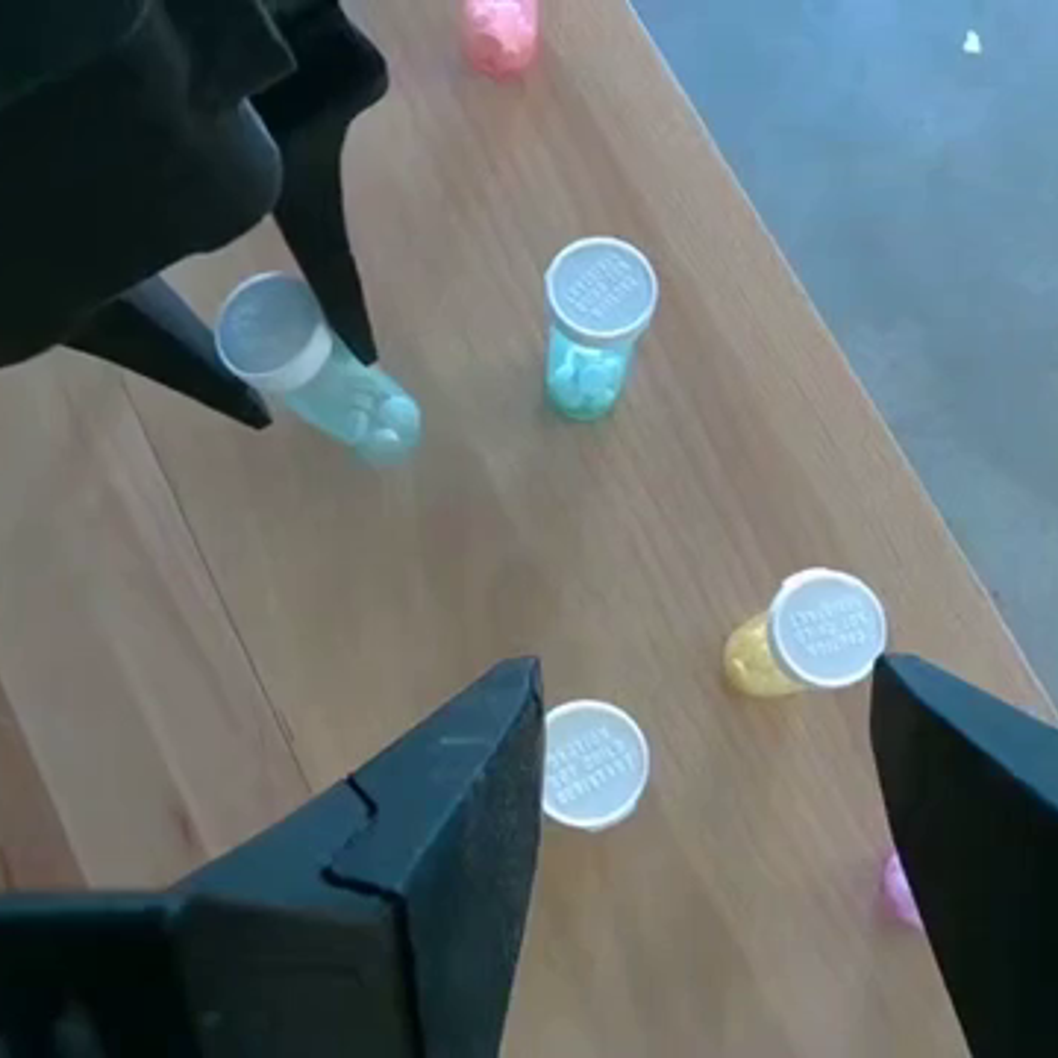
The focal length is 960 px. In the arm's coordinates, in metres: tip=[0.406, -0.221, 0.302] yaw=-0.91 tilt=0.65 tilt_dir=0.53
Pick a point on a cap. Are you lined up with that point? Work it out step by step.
Cap: pixel (598, 745)
Going straight down, the gripper lands at: (637, 744)
Error right in the picture ~ -0.009 m
Error up in the picture ~ 0.000 m
Picture right, in the arm's axes = (cos(yaw), sin(yaw)) = (cos(-0.91), sin(-0.91)) = (0.614, -0.790)
Picture up, in the arm's axes = (-sin(yaw), cos(yaw)) = (0.790, 0.614)
Move = error right * picture right + error up * picture up = -0.009 * (0.614, -0.790) + 0.000 * (0.790, 0.614) = (-0.006, 0.007) m
Goal = tip + move = (0.406, -0.221) + (-0.006, 0.007) = (0.400, -0.214) m
Distance to move = sqrt((-0.006)**2 + 0.007**2) = 0.009 m
Lined up (within 0.02 m)? 0.009 < 0.02, so yes
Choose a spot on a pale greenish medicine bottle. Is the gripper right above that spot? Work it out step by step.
Pale greenish medicine bottle: pixel (283, 351)
Going straight down, the gripper lands at: (637, 744)
Error right in the picture ~ -0.084 m
Error up in the picture ~ 0.092 m
Picture right, in the arm's axes = (cos(yaw), sin(yaw)) = (cos(-0.91), sin(-0.91)) = (0.614, -0.790)
Picture up, in the arm's axes = (-sin(yaw), cos(yaw)) = (0.790, 0.614)
Move = error right * picture right + error up * picture up = -0.084 * (0.614, -0.790) + 0.092 * (0.790, 0.614) = (0.021, 0.123) m
Goal = tip + move = (0.406, -0.221) + (0.021, 0.123) = (0.427, -0.098) m
Distance to move = sqrt(0.021**2 + 0.123**2) = 0.125 m
Lined up (within 0.02 m)? 0.125 >= 0.02, so no
